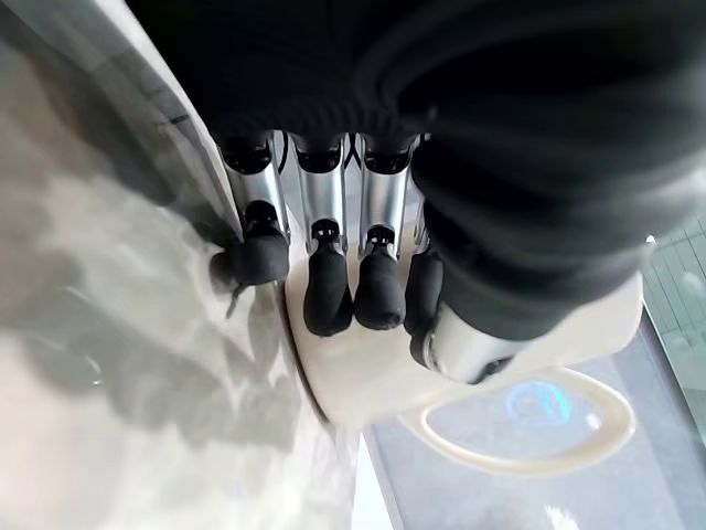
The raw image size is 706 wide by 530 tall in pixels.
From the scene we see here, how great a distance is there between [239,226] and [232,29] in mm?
86

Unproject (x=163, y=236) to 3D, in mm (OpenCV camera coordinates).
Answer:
(-47, -12, 83)

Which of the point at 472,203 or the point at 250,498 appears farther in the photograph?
the point at 250,498

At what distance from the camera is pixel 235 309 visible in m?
0.11

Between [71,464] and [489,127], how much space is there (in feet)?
0.25

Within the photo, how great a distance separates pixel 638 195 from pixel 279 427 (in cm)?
11.8

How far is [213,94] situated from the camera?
7.1 centimetres

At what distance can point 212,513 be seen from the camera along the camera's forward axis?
0.07 metres

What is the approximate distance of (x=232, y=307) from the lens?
4.29 inches

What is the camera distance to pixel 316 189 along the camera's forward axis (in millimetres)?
126

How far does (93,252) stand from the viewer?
0.06m

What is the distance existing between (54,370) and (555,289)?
0.262ft

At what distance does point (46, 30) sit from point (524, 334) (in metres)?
0.11

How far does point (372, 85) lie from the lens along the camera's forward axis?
0.06 m

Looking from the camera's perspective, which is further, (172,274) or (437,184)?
(172,274)

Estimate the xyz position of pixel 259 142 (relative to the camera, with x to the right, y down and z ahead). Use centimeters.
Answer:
(-3.0, -4.2, 10.2)

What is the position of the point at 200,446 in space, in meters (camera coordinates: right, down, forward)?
(-0.035, 0.035, 0.076)

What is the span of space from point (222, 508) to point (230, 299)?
56 mm

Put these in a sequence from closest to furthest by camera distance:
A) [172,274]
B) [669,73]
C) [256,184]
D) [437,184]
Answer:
[669,73], [437,184], [172,274], [256,184]

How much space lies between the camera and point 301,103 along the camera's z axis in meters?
0.07

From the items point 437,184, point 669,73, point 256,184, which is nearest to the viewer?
point 669,73

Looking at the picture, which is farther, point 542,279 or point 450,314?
point 450,314

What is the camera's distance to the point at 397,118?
0.07 metres
